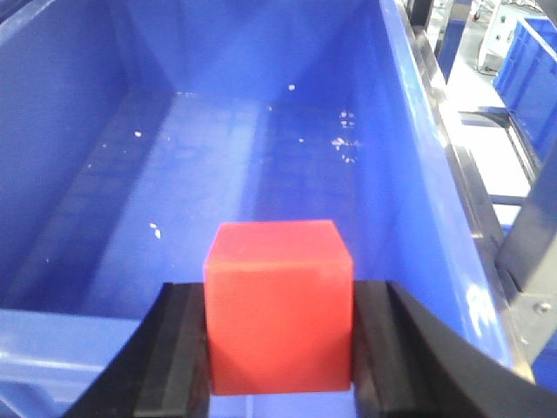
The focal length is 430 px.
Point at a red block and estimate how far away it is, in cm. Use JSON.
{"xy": [279, 278], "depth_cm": 9.7}
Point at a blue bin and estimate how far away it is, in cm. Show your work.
Pixel: (525, 83)
Endpoints: (525, 19), (525, 134)
Apparent size = 134 - 19 = 115 px
Physical size ≈ 24.7 cm
Depth = focal length · physical size / apparent size = 430 · 24.7 / 115 = 92.4 cm
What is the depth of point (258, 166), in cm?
50.8
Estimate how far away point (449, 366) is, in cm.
7.2
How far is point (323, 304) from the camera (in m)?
0.099
